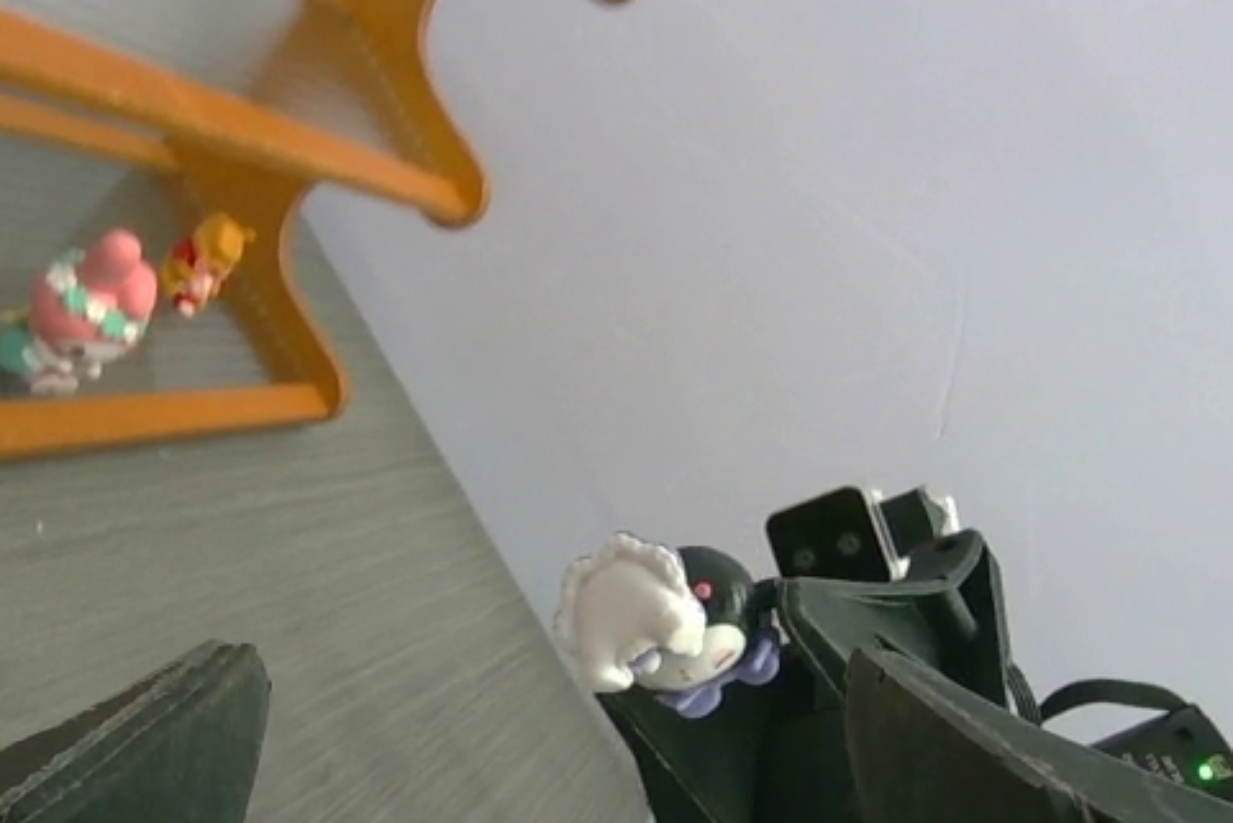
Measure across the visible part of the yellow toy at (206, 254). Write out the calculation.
Physical span ≈ 5.4 cm
Endpoints: (172, 305), (231, 218)
Span in pixels = √((231 − 172)² + (305 − 218)²) = 105 px
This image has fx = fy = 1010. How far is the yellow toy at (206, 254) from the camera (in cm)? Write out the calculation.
Depth = focal length × physical span / span in pixels = 1010 × 5.4 / 105 = 51.9 cm
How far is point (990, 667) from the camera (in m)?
0.283
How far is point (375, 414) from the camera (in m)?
0.686
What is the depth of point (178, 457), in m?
0.485
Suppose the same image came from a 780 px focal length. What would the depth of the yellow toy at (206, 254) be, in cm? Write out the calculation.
Depth = focal length × physical span / span in pixels = 780 × 5.4 / 105 = 40.1 cm
